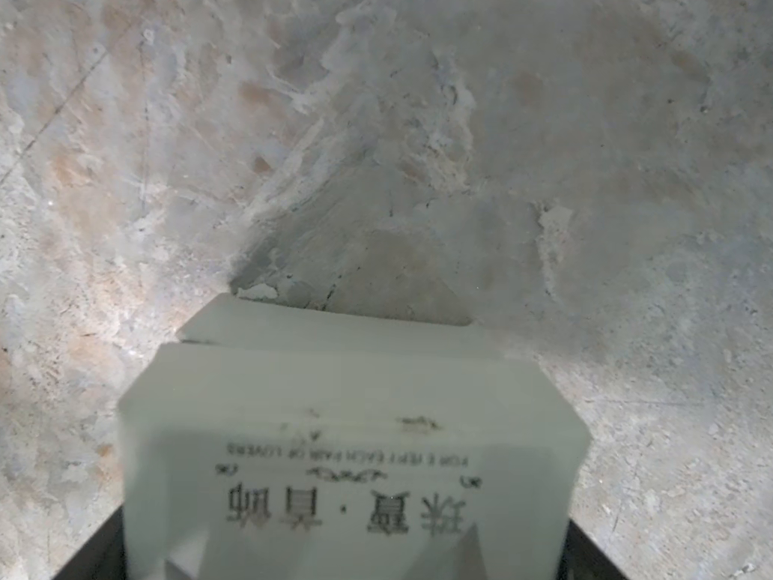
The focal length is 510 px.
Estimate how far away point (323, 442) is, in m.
0.081
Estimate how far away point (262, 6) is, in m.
0.134
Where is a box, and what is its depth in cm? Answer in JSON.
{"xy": [349, 461], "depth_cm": 8.1}
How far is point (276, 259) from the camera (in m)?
0.144
